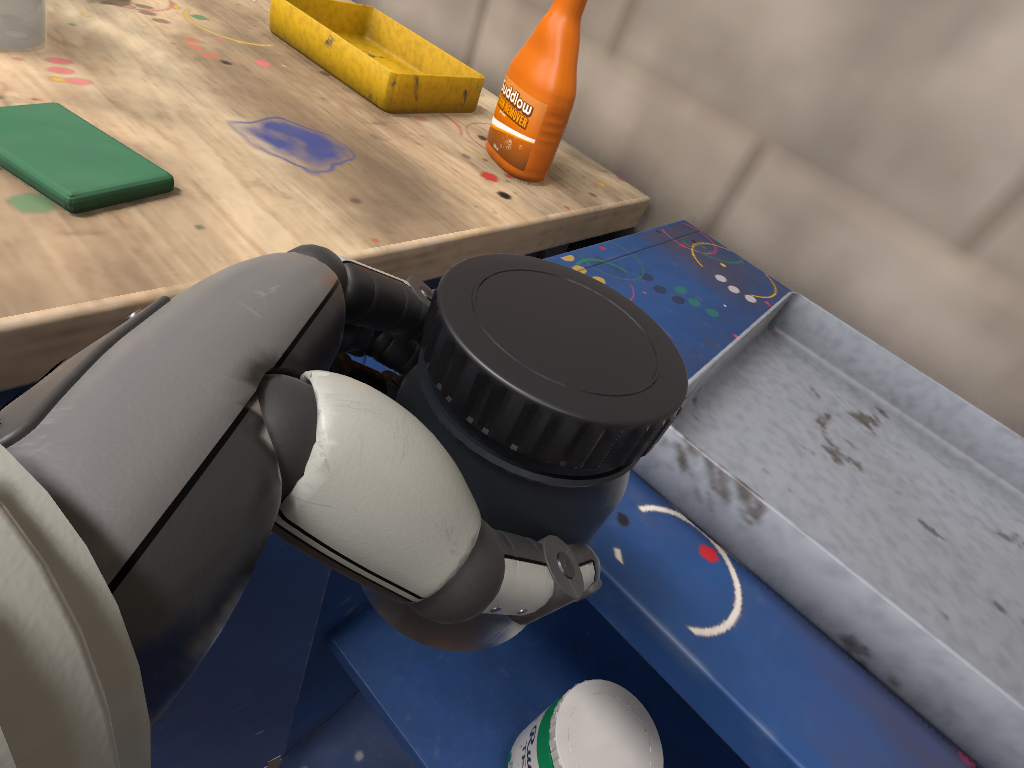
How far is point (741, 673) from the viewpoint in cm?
23.1

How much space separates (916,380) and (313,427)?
0.491 metres

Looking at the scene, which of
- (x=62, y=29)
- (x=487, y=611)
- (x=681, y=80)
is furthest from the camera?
(x=681, y=80)

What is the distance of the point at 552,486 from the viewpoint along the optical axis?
119 millimetres

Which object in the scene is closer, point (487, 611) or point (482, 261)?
point (487, 611)

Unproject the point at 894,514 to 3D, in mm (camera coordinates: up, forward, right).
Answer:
(-81, 345, 237)

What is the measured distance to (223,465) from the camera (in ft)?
0.202

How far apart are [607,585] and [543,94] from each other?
42.1 cm

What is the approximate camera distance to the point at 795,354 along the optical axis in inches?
18.20

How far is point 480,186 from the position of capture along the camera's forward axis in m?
0.501

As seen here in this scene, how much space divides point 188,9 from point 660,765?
2.799 feet

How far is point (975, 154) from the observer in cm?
45.7

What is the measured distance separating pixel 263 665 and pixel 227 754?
0.735ft

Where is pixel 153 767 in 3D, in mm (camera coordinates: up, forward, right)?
(-365, 530, -341)

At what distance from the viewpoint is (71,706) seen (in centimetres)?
3.7

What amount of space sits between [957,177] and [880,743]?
45.8 cm

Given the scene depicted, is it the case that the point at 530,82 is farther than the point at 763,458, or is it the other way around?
the point at 530,82

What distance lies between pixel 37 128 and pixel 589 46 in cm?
53.3

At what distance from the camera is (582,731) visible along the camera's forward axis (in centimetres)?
47.3

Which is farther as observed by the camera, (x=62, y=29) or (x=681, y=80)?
(x=681, y=80)

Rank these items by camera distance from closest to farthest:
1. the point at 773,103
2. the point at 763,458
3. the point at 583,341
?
the point at 583,341, the point at 763,458, the point at 773,103

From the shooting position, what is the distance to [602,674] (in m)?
0.655

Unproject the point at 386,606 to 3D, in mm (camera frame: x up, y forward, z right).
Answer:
(-62, 154, -35)
